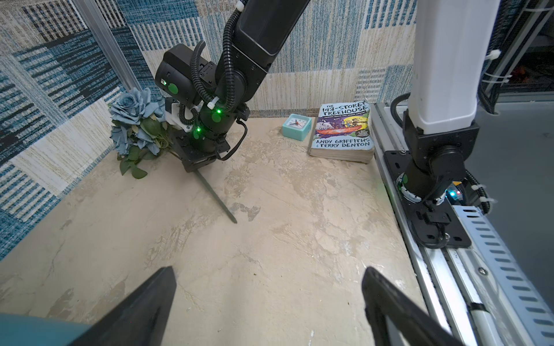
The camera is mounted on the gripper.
For the small teal clock, what's the left/right correction for the gripper?
1) left 86 mm 2) right 86 mm
2)
Current distance from fingertips to the book?
1) 407 mm 2) 609 mm
1)
How far must the jaws travel forward to reach the level of the small teal clock?
1) 57 mm 2) 428 mm 3) 112 mm 4) 219 mm
2)
